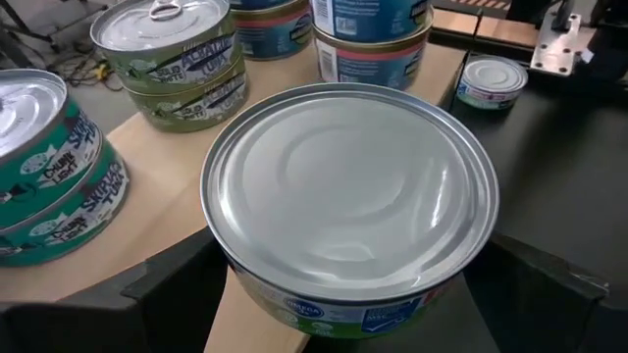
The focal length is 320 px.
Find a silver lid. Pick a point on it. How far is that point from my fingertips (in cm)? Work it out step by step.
Where the fingertips would meet: pixel (346, 235), depth ≈ 11.0 cm
Silver lid: pixel (349, 197), depth ≈ 8.8 cm
Ahead = object depth − fingertip depth = 8.8 − 11.0 = -2.2 cm
Right of the fingertips ≈ -0.1 cm
Down from the fingertips ≈ -1.4 cm
Total distance = √(ahead² + right² + down²) = √((-2.2)² + (-0.1)² + (-1.4)²) = 2.6 cm
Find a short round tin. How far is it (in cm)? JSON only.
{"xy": [494, 79], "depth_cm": 41.6}
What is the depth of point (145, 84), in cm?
19.0
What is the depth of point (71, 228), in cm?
16.0
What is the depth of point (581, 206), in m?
0.327
